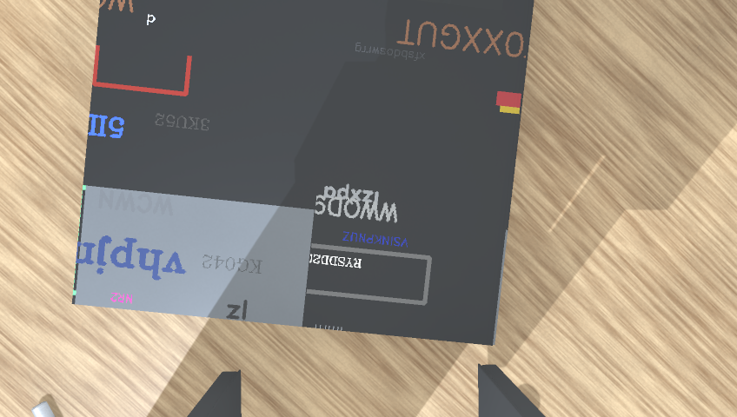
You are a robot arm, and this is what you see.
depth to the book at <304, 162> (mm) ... 151
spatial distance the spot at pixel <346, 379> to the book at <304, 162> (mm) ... 79
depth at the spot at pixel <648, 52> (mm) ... 169
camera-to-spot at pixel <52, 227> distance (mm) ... 165
